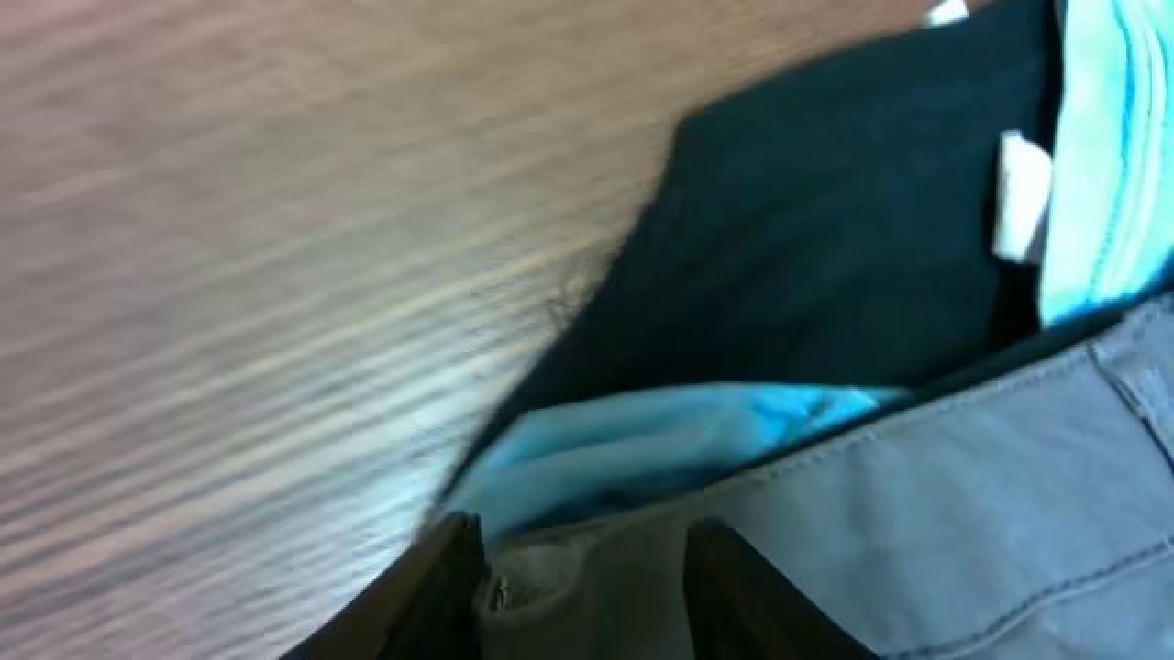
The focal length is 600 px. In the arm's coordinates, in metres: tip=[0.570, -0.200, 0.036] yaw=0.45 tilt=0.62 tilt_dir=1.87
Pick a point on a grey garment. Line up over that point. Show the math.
Grey garment: pixel (954, 495)
Spot straight below the gripper: (571, 529)
Error right in the image ≈ 0.077 m
Error up in the image ≈ 0.006 m
Image right, in the arm's axes = (cos(yaw), sin(yaw)) = (cos(0.45), sin(0.45)) = (0.900, 0.435)
Image up, in the arm's axes = (-sin(yaw), cos(yaw)) = (-0.435, 0.900)
Move = error right × image right + error up × image up = 0.077 × (0.900, 0.435) + 0.006 × (-0.435, 0.900) = (0.067, 0.039) m
New position = tip + move = (0.570, -0.200) + (0.067, 0.039) = (0.637, -0.161) m
Length of the move = √(0.067² + 0.039²) = 0.078 m
Lined up already (within 0.02 m)? 0.078 ≥ 0.02, so no
